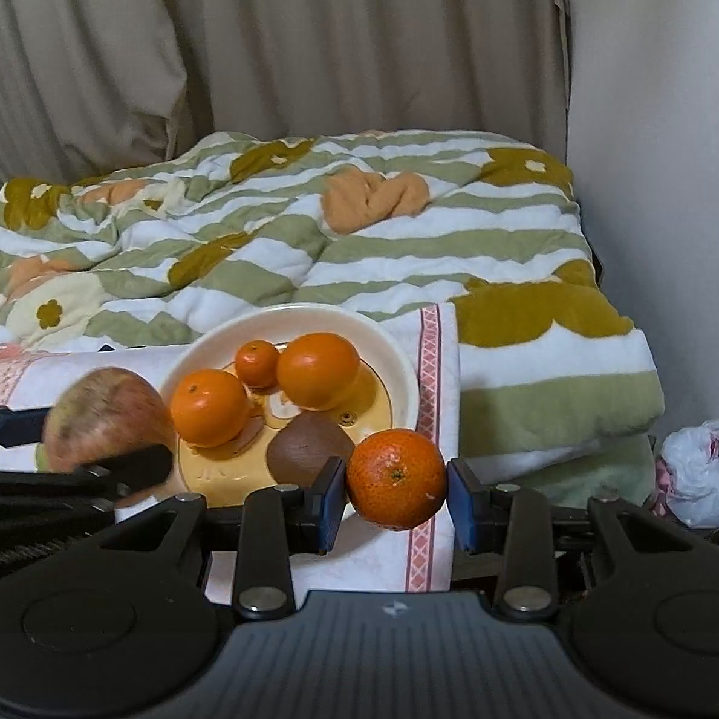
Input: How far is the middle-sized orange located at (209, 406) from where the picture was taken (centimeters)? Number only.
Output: 28.4
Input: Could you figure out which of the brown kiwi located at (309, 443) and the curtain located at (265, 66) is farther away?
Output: curtain
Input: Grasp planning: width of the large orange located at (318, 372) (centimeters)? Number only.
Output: 5.8
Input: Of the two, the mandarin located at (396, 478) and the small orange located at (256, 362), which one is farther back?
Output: small orange
